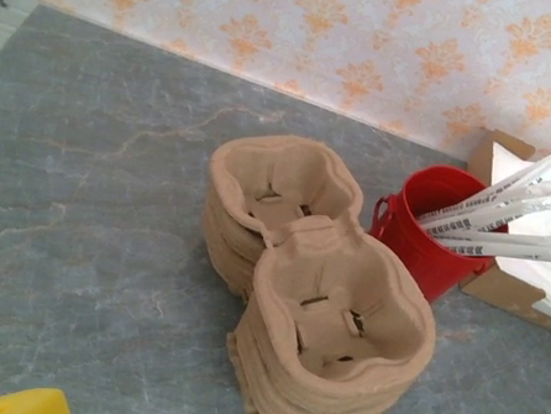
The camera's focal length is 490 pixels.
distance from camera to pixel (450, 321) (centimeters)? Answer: Maybe 46.3 centimeters.
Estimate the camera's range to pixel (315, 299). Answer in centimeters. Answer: Estimated at 33.9 centimeters.
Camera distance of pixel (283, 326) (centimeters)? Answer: Around 27.8 centimeters.
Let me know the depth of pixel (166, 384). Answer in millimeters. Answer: That's 359 millimeters.
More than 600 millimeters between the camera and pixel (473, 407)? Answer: no
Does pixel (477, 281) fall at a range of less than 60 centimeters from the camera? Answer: yes
